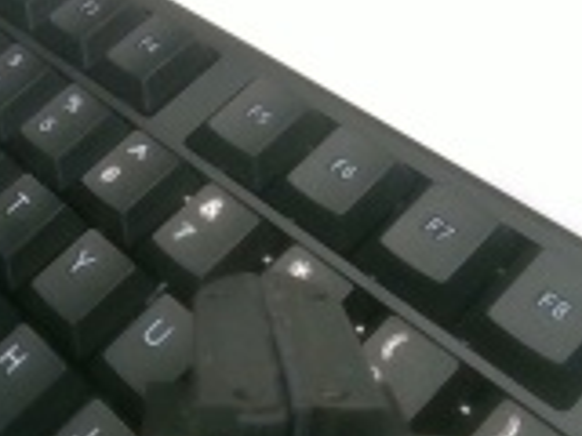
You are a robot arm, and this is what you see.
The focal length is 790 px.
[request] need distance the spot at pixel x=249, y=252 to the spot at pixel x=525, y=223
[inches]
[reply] Around 1.6 inches.
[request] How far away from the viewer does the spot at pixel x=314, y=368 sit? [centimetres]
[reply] Around 8.0 centimetres.
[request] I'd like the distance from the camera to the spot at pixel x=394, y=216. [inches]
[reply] Around 5.0 inches.
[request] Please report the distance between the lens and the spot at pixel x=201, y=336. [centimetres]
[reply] Around 8.5 centimetres.
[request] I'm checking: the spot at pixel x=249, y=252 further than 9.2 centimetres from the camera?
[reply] Yep.
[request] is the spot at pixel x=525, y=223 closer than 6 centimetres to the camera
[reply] Nope.
